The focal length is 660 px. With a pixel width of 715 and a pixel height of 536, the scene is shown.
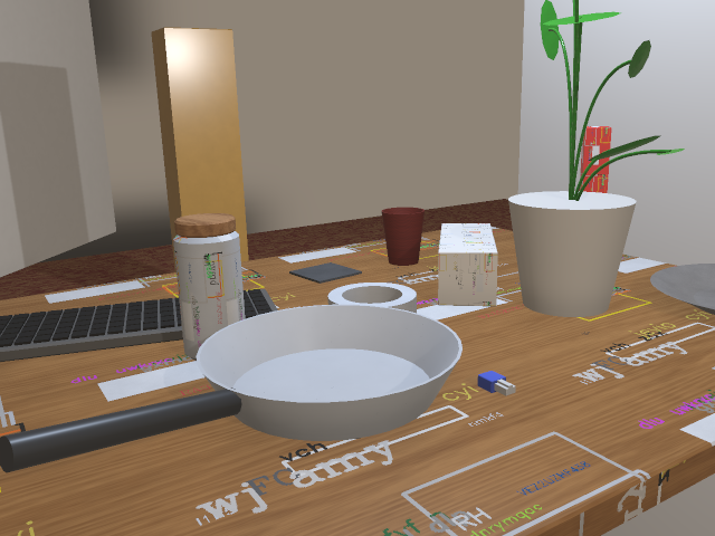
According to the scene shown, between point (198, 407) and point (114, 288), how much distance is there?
21.66 inches

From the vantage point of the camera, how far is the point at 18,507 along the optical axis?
0.448 metres

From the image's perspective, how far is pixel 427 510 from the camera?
1.417 feet

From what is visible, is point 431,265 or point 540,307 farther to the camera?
point 431,265

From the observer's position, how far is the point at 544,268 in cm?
78.6

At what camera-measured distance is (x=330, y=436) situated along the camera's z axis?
519 mm

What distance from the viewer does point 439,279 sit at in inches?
33.25

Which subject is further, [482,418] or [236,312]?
[236,312]

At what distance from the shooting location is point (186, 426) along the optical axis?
1.572 ft

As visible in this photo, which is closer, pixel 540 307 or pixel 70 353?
pixel 70 353

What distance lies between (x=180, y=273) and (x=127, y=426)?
250mm

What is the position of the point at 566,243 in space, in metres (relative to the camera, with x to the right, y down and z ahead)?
(0.241, -0.028, 0.760)

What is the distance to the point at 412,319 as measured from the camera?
682 millimetres

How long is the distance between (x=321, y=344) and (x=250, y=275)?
0.353m

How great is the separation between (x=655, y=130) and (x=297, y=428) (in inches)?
36.26

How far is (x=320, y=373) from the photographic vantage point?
64.3cm

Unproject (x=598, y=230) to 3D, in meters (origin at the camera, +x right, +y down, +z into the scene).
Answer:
(0.274, -0.043, 0.751)
